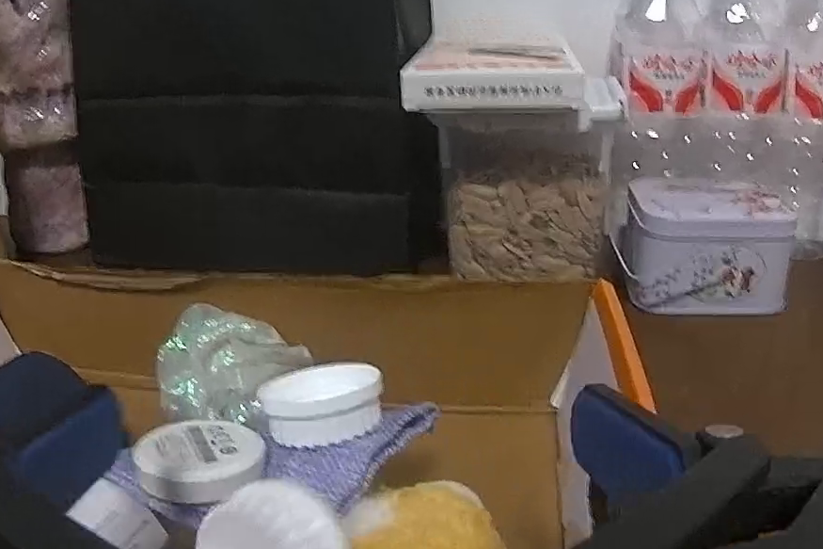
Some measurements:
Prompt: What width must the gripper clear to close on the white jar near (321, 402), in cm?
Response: Maybe 3.9 cm.

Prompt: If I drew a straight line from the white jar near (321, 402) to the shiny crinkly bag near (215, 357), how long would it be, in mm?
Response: It's about 87 mm.

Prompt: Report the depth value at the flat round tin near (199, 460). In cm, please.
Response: That's 19.7 cm.

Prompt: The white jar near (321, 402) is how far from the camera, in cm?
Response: Estimated at 21.3 cm.

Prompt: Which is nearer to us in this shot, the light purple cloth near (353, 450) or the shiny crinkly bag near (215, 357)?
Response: The closer one is the light purple cloth.

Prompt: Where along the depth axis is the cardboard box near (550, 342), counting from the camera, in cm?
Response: Somewhere near 30.1 cm.

